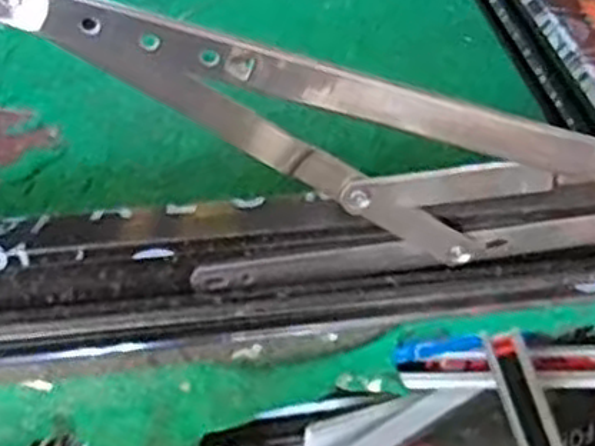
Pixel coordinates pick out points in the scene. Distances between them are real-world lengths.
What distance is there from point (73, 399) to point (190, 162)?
0.15 m

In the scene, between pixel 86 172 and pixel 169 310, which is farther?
pixel 86 172

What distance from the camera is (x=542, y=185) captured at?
0.36m

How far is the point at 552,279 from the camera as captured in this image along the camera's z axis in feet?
1.27

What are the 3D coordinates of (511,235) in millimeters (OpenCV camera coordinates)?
(88, 5, 381)

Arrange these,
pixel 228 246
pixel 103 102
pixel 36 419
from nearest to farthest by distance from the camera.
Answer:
pixel 228 246, pixel 36 419, pixel 103 102

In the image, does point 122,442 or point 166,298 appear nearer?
point 166,298

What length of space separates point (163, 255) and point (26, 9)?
0.398 feet

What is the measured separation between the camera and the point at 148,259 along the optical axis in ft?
1.25

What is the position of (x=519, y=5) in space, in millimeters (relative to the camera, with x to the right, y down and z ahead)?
(135, -132, 547)

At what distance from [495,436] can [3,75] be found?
659mm

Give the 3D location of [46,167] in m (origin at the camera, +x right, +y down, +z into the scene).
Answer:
(-0.144, -0.033, 0.544)

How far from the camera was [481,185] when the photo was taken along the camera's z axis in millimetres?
366

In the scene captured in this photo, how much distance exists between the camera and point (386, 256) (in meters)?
0.38

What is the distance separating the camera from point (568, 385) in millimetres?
1036

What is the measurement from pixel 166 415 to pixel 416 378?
66.2 cm

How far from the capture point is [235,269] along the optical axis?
385mm

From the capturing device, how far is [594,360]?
3.437 feet

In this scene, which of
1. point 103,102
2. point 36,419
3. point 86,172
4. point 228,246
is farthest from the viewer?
point 103,102

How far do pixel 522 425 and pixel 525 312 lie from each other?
2.055 feet

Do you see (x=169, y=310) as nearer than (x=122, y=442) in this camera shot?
Yes

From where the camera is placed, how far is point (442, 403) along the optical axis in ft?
3.49

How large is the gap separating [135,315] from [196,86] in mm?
105
